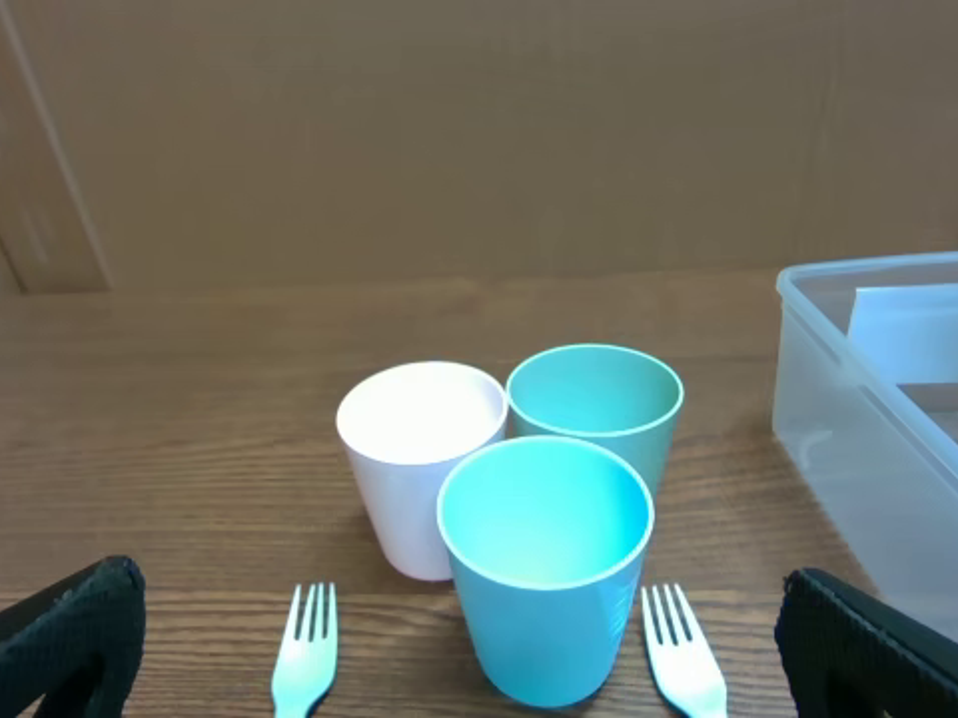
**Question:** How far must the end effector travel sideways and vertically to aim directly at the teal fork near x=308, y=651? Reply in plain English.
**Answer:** Pointing the fingers straight at the teal fork near x=308, y=651 calls for a shift of 2.6 inches to the left and 6.3 inches down.

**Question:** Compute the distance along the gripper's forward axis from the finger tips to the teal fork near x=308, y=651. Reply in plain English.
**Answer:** The gripper's remaining advance to be level with the teal fork near x=308, y=651 is 4.8 inches.

